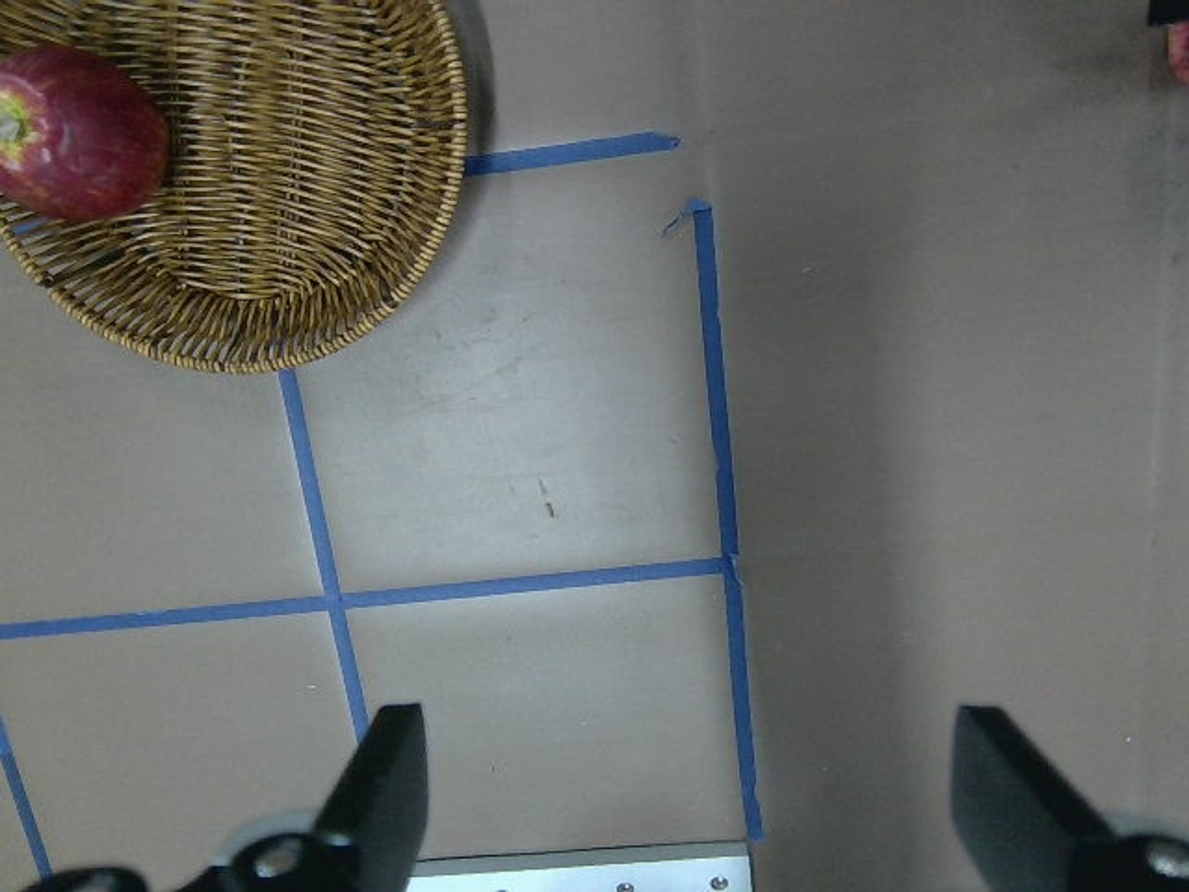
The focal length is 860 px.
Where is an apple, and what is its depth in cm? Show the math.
Pixel: (84, 134)
Edges: (84, 51), (84, 220)
Size in the image = 220 − 51 = 169 px
Actual size ≈ 7.6 cm
Distance from the camera = focal length × actual size / size in the image = 860 × 7.6 / 169 = 38.7 cm
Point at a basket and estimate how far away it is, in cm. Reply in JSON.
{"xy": [300, 214], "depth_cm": 45.1}
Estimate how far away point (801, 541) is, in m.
0.494
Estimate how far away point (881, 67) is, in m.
0.431
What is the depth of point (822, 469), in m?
0.483
